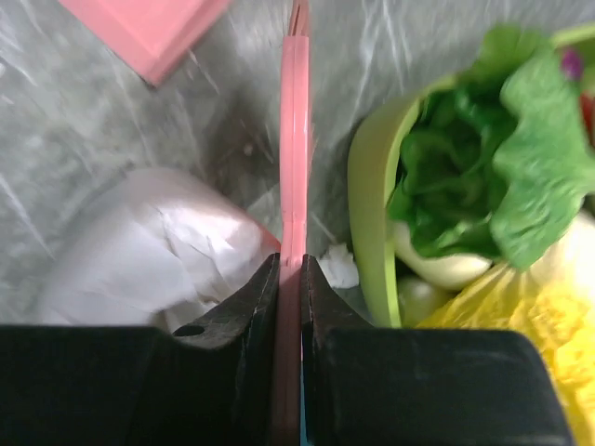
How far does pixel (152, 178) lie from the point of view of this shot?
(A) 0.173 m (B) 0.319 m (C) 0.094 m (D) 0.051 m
A
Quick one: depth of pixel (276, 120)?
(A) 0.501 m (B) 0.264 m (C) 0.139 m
B
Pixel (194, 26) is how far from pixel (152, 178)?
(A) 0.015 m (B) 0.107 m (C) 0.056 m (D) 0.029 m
B
